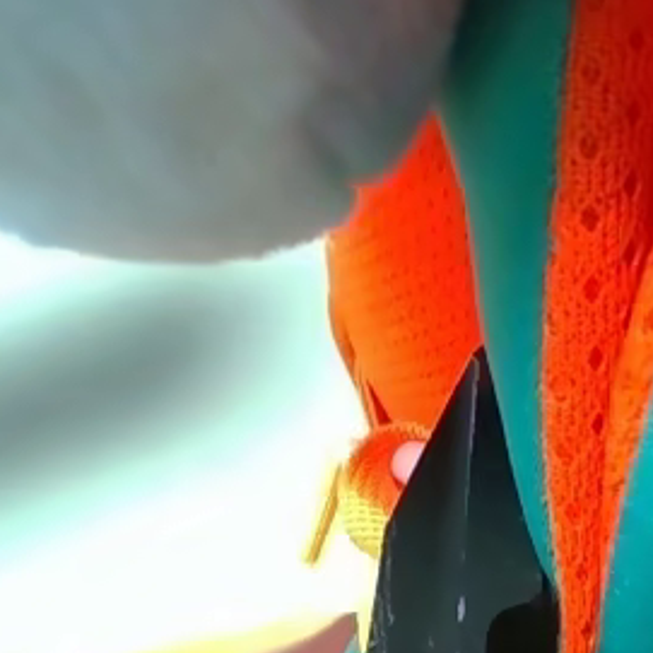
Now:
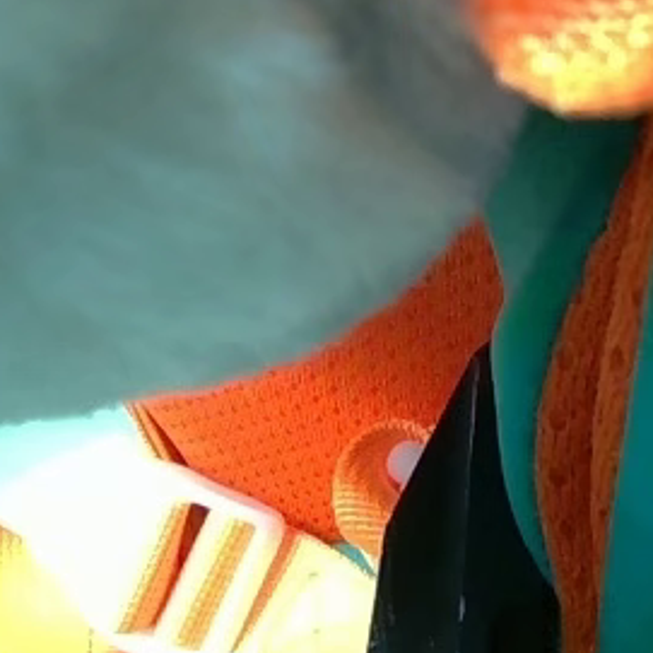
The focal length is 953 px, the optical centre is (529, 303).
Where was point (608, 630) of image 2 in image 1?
moved
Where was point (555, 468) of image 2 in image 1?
on the gripper
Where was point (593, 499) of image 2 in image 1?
on the gripper
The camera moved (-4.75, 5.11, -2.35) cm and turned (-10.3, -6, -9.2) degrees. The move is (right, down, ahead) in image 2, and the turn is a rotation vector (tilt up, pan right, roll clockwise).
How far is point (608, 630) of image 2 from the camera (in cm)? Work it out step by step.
Same point in image 1: it moved, so can't triangulate
Depth ≈ 7.5 cm
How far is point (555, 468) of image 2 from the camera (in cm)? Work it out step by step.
Same point in image 1: it moves with the camera, so can't triangulate
Depth ≈ 7.5 cm
